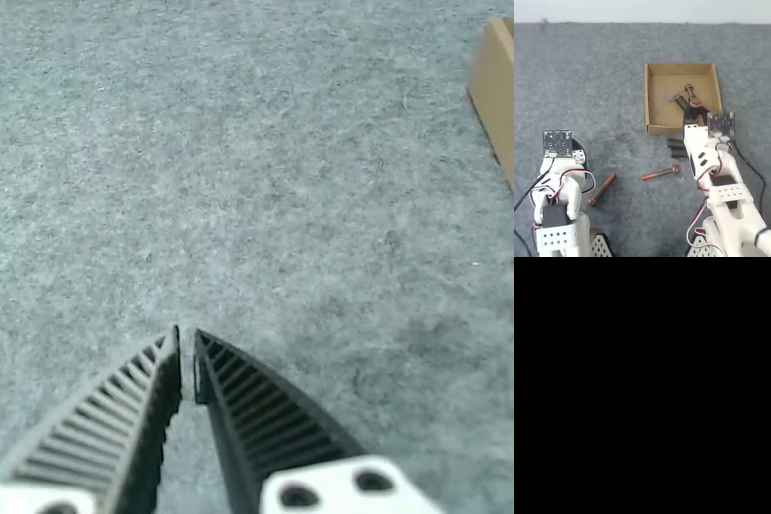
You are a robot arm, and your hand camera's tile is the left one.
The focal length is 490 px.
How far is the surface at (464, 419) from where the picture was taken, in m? I'd estimate 0.179 metres.
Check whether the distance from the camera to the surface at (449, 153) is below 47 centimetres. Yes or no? yes
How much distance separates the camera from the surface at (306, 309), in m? 0.195 metres or so.
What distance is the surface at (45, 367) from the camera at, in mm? Roughly 180 millimetres from the viewpoint.
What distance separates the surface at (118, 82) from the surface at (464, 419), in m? About 0.234 metres apart.
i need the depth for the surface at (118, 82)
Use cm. 26.8 centimetres from the camera.
